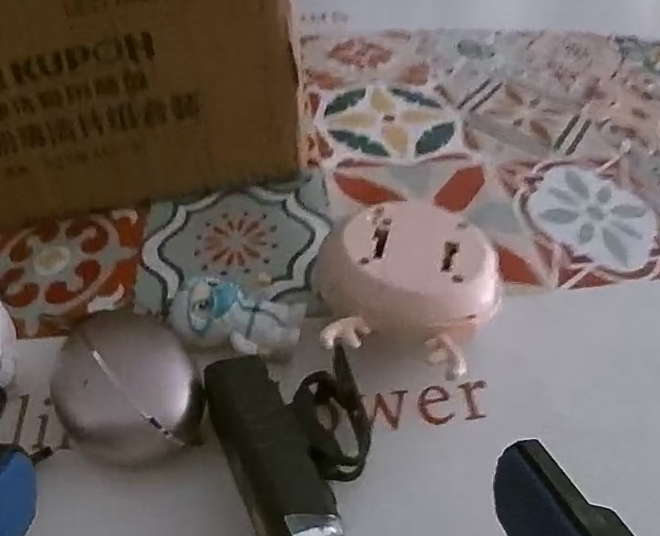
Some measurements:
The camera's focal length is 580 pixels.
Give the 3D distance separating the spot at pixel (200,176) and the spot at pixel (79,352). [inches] ~4.8 inches.
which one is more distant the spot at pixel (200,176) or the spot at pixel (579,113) The spot at pixel (579,113).
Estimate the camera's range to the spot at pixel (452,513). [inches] ~6.9 inches.
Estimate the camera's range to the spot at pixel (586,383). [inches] ~8.3 inches.
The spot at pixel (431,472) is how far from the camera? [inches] ~7.4 inches.
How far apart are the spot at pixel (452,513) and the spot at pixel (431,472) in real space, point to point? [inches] ~0.7 inches.
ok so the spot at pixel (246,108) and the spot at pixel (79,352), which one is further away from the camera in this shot The spot at pixel (246,108).
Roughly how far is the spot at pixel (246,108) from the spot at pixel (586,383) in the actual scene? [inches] ~7.5 inches.
